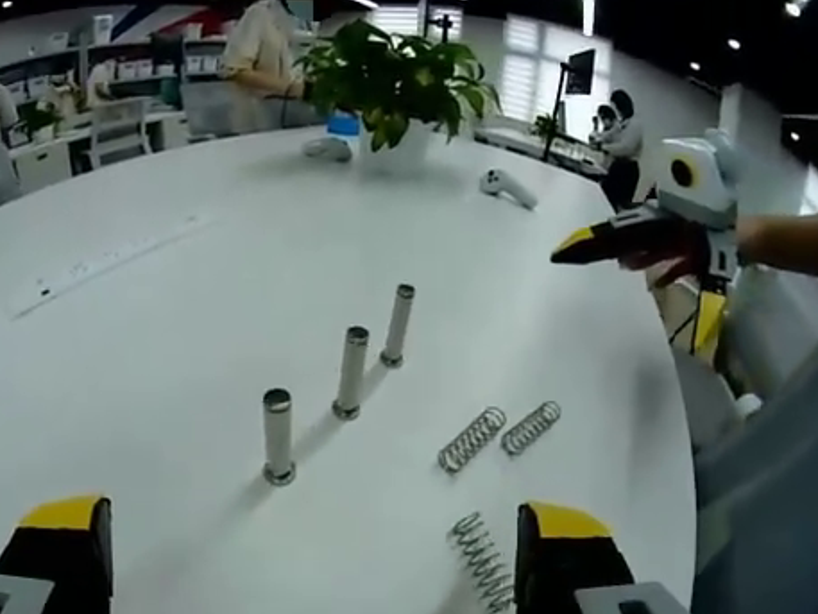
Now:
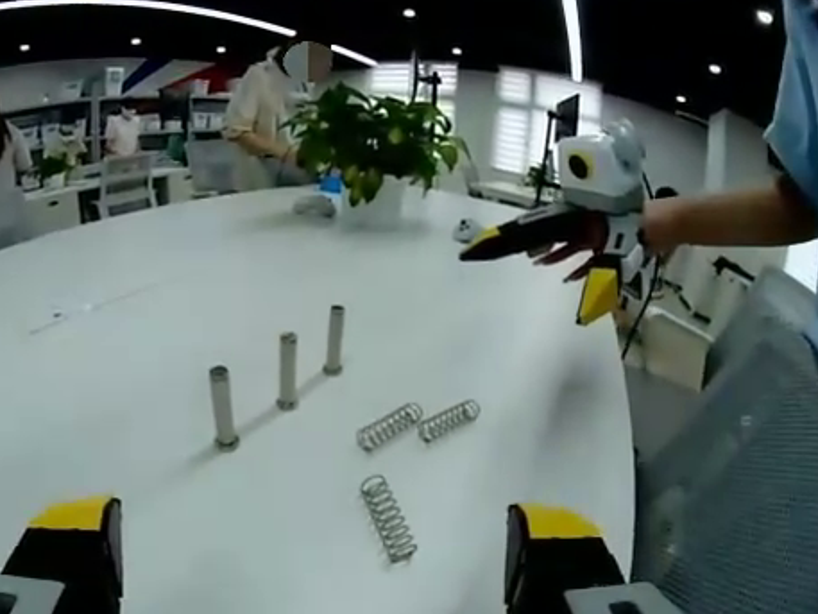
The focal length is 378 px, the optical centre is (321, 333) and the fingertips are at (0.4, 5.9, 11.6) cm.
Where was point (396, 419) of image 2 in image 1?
[476, 429]
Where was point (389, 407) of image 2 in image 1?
[468, 415]
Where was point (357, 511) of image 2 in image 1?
[448, 551]
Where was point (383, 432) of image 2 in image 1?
[464, 447]
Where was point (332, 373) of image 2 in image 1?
[391, 364]
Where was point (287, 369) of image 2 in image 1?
[351, 373]
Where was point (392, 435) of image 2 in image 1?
[475, 451]
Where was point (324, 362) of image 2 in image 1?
[382, 350]
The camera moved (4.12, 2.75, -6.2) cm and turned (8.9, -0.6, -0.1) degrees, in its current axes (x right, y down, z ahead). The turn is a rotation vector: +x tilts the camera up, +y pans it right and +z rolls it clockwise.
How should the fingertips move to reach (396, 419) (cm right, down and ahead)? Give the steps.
Match in image 1: (476, 429)
Lens distortion: too large to triangulate
Depth by eye ≈ 25.0 cm
Right of the camera ≈ 5.1 cm
Down from the camera ≈ 5.9 cm
From the fingertips = (right, down, depth) - fingertips = (5.1, 5.9, 25.0) - (0.4, 5.9, 11.6) = (4.7, 0.0, 13.4) cm
Is that point where the fingertips would close? no
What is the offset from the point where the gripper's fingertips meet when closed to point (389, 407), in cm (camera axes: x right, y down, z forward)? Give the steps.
Match in image 1: (468, 415)
Lens distortion: too large to triangulate
Depth by eye ≈ 27.6 cm
Right of the camera ≈ 5.1 cm
Down from the camera ≈ 5.5 cm
From the fingertips = (right, down, depth) - fingertips = (5.1, 5.5, 27.6) - (0.4, 5.9, 11.6) = (4.7, -0.4, 16.0) cm
Is that point where the fingertips would close? no
